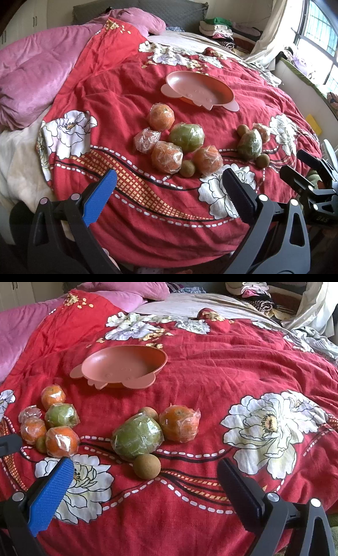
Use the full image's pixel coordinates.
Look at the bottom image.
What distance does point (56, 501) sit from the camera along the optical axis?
0.247ft

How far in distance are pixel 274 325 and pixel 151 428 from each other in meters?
0.618

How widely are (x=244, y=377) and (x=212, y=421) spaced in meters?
0.121

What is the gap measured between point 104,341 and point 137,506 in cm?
39.1

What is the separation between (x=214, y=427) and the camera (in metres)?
0.203

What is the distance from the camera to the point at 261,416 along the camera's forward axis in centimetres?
19.6

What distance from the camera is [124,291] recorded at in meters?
0.744

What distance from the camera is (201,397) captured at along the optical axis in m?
0.234

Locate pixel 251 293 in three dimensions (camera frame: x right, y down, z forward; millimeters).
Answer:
(809, -1122, 1193)

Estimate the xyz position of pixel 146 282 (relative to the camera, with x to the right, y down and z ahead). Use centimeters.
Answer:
(-10.9, -82.9, 83.9)

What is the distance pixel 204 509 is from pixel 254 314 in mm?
987

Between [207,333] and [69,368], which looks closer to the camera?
[69,368]

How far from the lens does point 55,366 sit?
1.101 ft

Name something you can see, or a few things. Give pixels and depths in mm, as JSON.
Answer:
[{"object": "brown round fruit", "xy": [146, 465], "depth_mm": 159}]

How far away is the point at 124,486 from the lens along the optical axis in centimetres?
15.7

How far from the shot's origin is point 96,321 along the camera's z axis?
19.17 inches

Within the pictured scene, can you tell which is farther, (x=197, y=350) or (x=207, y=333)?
(x=207, y=333)

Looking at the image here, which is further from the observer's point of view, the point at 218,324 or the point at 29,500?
the point at 218,324
